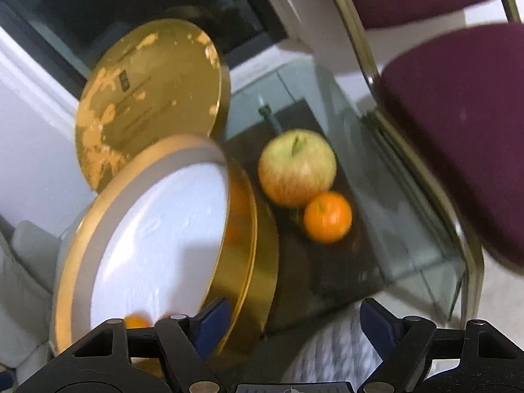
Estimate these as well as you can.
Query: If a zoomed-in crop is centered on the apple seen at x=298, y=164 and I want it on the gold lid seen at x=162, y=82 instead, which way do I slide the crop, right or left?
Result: left
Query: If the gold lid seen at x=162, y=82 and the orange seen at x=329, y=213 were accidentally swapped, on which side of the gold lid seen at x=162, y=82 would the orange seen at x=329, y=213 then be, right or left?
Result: left
